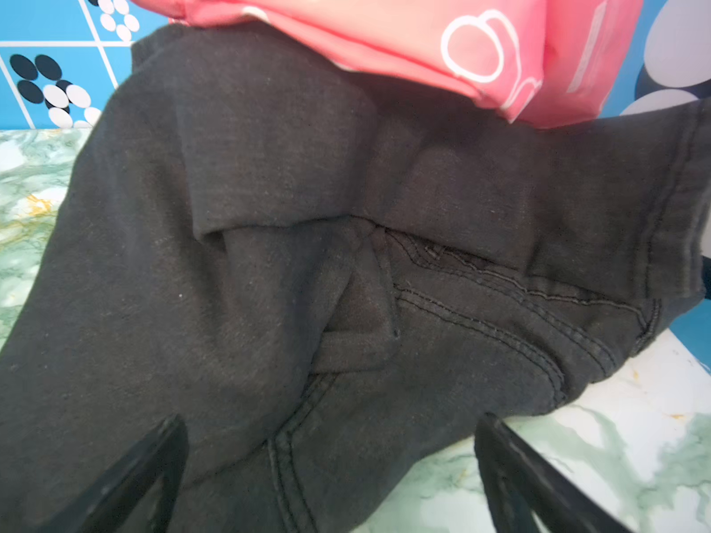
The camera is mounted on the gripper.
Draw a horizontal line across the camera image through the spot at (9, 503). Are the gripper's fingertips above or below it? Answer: above
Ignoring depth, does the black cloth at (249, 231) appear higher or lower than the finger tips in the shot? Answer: higher
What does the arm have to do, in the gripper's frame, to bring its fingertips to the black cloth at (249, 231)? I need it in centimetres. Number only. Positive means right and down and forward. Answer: [-2.8, -4.6, 4.2]
